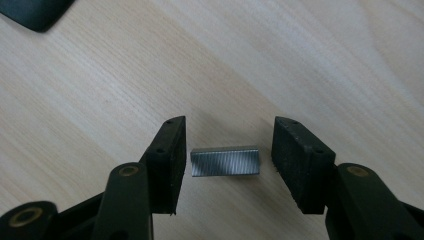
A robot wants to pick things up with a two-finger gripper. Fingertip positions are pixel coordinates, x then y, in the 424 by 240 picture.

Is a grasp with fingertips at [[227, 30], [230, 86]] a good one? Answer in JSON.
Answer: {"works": false, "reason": "misses"}

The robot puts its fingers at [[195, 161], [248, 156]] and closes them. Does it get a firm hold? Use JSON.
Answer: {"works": false, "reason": "too_narrow"}

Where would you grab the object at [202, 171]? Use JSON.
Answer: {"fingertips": [[222, 125], [227, 191]]}

